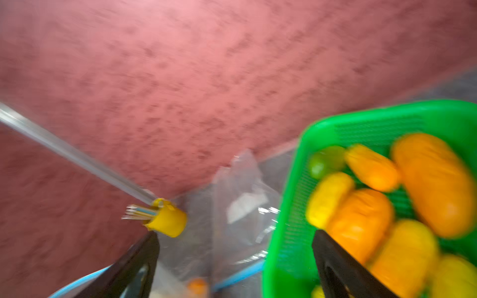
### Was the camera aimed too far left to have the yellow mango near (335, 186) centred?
Yes

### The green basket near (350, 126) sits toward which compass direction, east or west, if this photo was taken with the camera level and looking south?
West

